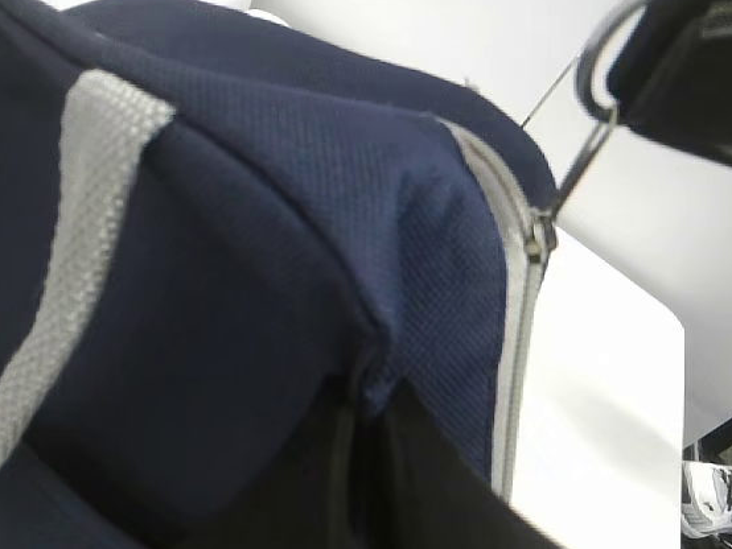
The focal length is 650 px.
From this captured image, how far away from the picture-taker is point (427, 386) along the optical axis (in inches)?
4.57

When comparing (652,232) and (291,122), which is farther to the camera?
(652,232)

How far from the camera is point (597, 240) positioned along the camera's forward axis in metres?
0.74

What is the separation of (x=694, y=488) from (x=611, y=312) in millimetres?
495

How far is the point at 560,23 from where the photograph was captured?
64.8cm

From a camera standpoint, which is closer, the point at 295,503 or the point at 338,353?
the point at 295,503

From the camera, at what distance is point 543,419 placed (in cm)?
47.4

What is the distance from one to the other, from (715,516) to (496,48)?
0.75 meters

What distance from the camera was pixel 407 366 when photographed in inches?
4.50

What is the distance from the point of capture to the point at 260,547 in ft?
0.21

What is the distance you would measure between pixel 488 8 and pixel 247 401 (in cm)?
63.7

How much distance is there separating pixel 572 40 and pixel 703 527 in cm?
74.1

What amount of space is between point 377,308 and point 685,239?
681 millimetres

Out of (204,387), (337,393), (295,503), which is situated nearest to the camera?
(295,503)

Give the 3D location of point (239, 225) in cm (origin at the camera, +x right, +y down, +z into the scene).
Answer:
(-2.2, -0.9, 11.2)

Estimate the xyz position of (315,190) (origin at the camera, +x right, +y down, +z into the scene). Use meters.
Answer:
(-0.009, -0.014, 0.108)

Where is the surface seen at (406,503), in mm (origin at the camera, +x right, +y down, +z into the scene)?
(5, 27, 77)

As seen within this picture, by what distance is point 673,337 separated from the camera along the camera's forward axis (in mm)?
654

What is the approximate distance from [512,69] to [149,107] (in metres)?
0.64

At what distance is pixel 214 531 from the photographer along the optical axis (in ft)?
0.22

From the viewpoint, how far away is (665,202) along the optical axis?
688mm

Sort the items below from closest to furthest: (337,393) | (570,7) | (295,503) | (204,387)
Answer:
(295,503)
(337,393)
(204,387)
(570,7)

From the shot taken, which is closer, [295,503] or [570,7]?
[295,503]
